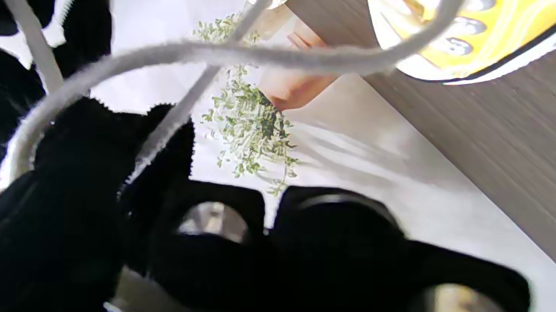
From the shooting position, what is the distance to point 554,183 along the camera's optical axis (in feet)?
0.982

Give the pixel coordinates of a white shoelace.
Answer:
[251,55]

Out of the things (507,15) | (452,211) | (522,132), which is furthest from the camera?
(452,211)

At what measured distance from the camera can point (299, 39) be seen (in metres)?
0.554

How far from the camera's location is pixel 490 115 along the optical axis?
307 mm

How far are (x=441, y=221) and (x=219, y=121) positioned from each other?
28.9 cm

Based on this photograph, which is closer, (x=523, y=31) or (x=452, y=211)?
(x=523, y=31)

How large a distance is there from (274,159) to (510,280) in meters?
0.451

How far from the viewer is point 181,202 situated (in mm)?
95

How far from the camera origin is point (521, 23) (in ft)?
0.402

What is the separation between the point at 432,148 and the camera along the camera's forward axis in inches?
19.13

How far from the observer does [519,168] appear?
1.080 feet

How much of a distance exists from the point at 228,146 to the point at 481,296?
48.5 centimetres

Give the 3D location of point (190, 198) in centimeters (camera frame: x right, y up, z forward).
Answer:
(-2.1, -1.0, 9.6)

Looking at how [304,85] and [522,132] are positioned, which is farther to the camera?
[304,85]

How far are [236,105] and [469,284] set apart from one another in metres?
0.494

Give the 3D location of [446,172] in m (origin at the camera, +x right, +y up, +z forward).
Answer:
(0.172, -0.017, 0.475)

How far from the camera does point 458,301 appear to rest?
8.5 centimetres
